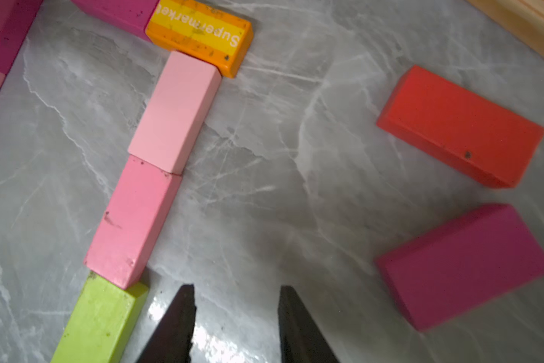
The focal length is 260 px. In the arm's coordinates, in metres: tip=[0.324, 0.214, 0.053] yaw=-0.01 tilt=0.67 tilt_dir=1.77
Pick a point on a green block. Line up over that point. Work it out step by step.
Green block: pixel (94, 330)
Spot straight below the gripper: (251, 271)
Gap right in the image ≈ -0.079 m
Gap up in the image ≈ -0.027 m
Image right, in the arm's axes = (cos(yaw), sin(yaw)) = (cos(-0.01), sin(-0.01)) = (1.000, -0.010)
Image up, in the arm's axes = (-sin(yaw), cos(yaw)) = (0.010, 1.000)
Move = gap right × image right + gap up × image up = -0.079 × (1.000, -0.010) + (-0.027) × (0.010, 1.000) = (-0.079, -0.026) m
Goal = tip + move = (0.324, 0.214) + (-0.079, -0.026) = (0.245, 0.188) m
Length of the move = √((-0.079)² + (-0.026)²) = 0.083 m
Lined up before moving (within 0.02 m)? 0.083 ≥ 0.02, so no
